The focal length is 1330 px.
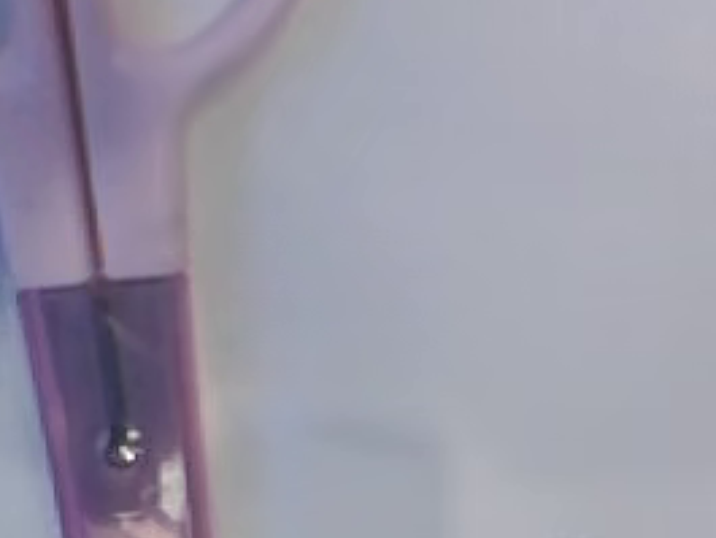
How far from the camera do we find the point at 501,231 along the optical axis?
0.477 ft

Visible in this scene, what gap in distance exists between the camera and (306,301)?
14.6 cm

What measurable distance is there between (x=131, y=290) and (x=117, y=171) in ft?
0.043

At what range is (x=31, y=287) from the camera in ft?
0.467

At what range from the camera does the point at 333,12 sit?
0.458 feet

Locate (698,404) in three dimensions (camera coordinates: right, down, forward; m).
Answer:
(0.037, 0.015, 0.151)

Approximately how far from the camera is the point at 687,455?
15.2 centimetres

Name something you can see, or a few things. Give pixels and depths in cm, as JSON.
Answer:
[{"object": "pink scissors", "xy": [82, 231], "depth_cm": 14.2}]

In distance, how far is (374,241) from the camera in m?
0.145

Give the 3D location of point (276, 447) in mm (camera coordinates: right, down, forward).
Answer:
(-9, 20, 149)

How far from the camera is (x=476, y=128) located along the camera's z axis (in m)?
0.143

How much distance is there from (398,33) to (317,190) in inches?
0.73

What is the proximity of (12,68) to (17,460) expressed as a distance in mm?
44

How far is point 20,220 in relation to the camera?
14.1 centimetres
